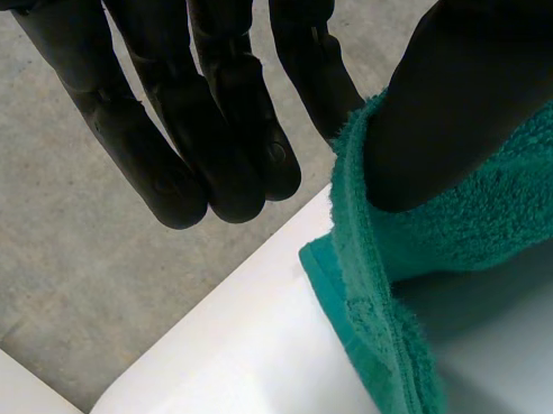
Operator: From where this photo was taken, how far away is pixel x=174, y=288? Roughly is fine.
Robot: 58 cm.
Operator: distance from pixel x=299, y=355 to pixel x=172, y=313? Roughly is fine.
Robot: 31 cm.
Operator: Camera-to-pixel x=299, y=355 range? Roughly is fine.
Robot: 32 cm.
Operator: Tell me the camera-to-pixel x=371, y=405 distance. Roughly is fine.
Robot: 24 cm.
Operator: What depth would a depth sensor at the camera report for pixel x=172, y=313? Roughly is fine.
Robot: 59 cm.
